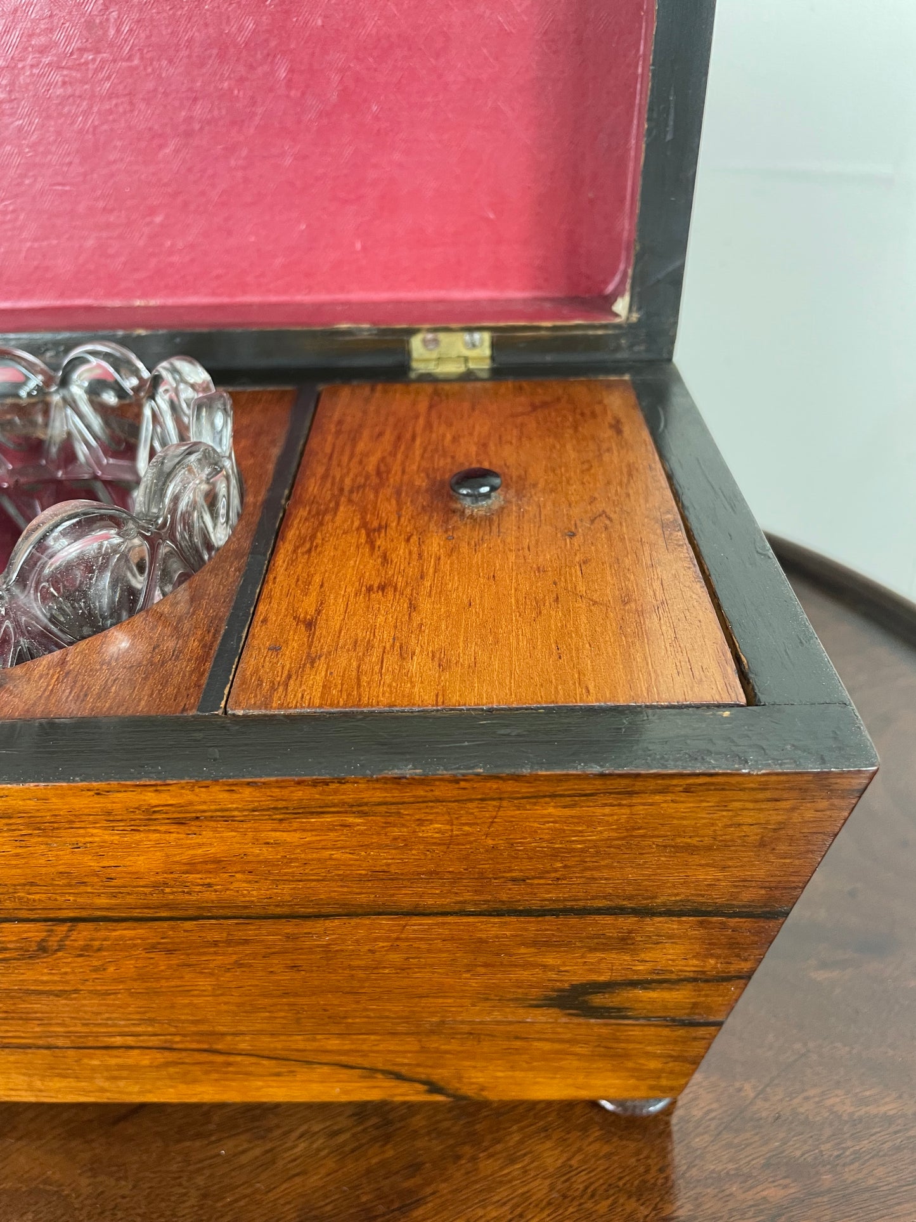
**The mahogany compartment cover at pixel (482, 566) width?**
I'd put it at 9.5 centimetres.

**Could you estimate how far the brass hinge is from the camera?**
I'd estimate 32.9 centimetres.

**What would the brass hinge measure tip to tip?**
2.4 centimetres.

